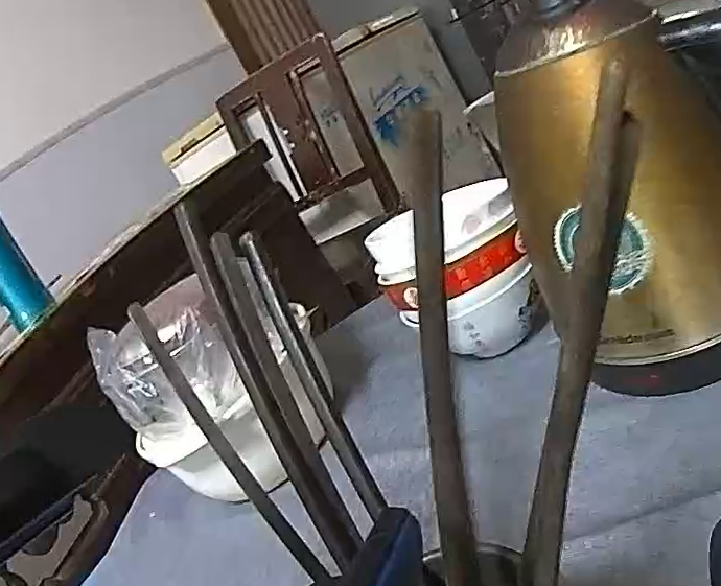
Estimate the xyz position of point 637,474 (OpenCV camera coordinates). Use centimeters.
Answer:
(13.8, 9.2, 29.3)

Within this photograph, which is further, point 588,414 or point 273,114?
point 273,114

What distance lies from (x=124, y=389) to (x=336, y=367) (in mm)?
215

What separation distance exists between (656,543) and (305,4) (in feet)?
9.85

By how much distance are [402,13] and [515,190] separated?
87.23 inches

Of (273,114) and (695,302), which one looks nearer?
(695,302)

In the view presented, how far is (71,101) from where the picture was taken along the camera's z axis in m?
1.81

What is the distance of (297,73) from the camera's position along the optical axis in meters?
1.56

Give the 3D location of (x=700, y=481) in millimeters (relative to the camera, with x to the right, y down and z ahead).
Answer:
(159, 90, 265)

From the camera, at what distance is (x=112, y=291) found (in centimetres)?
69.6

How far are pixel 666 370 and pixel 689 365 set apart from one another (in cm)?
1.3

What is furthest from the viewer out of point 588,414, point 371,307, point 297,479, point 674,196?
point 371,307

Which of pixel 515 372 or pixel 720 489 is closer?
pixel 720 489

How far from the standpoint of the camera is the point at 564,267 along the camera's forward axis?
1.065ft

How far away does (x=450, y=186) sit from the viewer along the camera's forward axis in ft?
7.42

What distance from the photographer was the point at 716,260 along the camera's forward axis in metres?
0.29

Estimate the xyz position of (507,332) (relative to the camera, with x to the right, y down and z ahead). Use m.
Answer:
(0.102, 0.028, 0.440)

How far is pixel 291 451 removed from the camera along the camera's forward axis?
19.6 cm

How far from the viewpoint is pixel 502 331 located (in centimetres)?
43.7

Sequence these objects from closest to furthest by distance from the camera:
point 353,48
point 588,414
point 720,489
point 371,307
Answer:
point 720,489 → point 588,414 → point 371,307 → point 353,48

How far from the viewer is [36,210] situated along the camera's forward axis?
64.63 inches

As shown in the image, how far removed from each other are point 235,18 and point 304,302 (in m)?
1.97

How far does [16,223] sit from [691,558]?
176.7 cm
